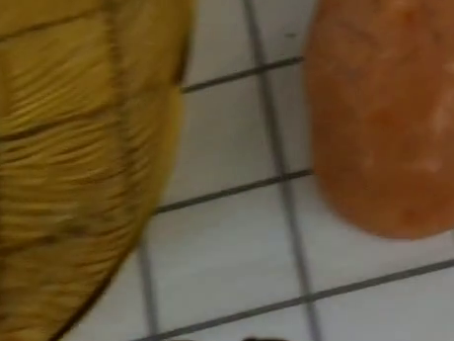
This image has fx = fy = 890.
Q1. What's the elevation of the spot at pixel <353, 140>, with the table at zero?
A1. 4.8 cm

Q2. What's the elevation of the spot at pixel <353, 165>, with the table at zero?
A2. 4.5 cm

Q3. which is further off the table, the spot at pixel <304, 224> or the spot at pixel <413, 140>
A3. the spot at pixel <413, 140>

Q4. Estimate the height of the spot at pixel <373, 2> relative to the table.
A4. 5.7 cm

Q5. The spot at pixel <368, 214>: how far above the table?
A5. 3.5 cm

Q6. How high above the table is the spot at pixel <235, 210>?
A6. 0.0 cm

